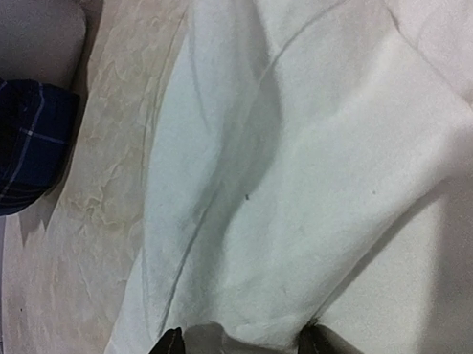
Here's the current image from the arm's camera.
Relative to the jaws, the side-to-side position of the trousers at (x=313, y=139) is 2.2 cm right.
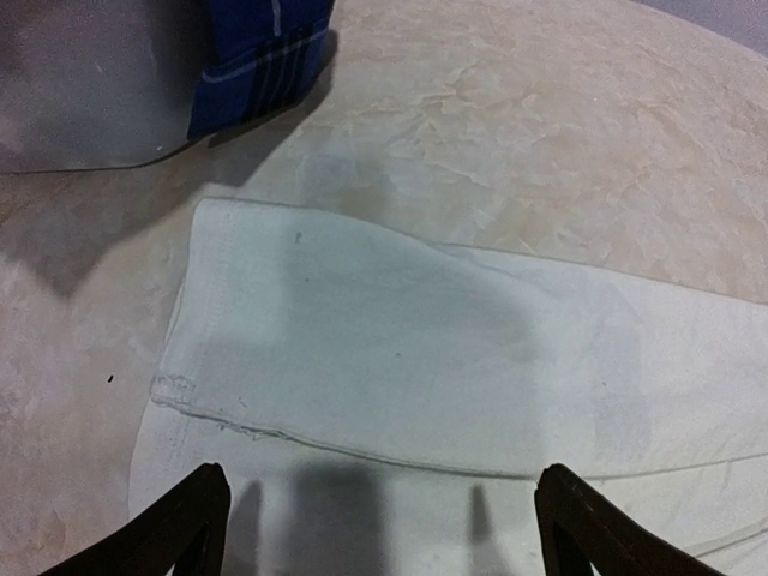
Relative to the jaws, the side-to-side position of the leg hem at (x=197, y=306) is 8.5 cm left.
